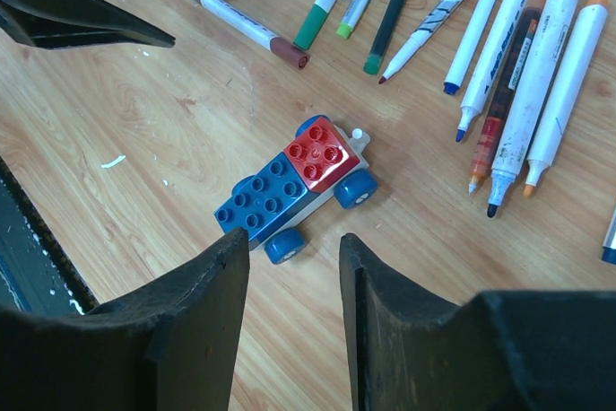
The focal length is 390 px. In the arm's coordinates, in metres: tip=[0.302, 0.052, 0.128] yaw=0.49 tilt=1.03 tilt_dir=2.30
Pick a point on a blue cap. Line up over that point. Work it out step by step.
Blue cap: at (614, 256)
Spot straight below the gripper: (367, 237)
Offset right in the picture ≈ 0.132 m
Offset up in the picture ≈ -0.010 m
Picture right, in the arm's axes = (cos(yaw), sin(yaw)) = (cos(0.49), sin(0.49)) = (0.882, 0.471)
Picture up, in the arm's axes = (-sin(yaw), cos(yaw)) = (-0.471, 0.882)
Move = offset right × picture right + offset up × picture up = 0.132 × (0.882, 0.471) + (-0.010) × (-0.471, 0.882) = (0.121, 0.053) m
Target = tip + move = (0.302, 0.052) + (0.121, 0.053) = (0.423, 0.105) m
Distance to move = √(0.121² + 0.053²) = 0.132 m
Lined up already (within 0.02 m)? 0.132 ≥ 0.02, so no
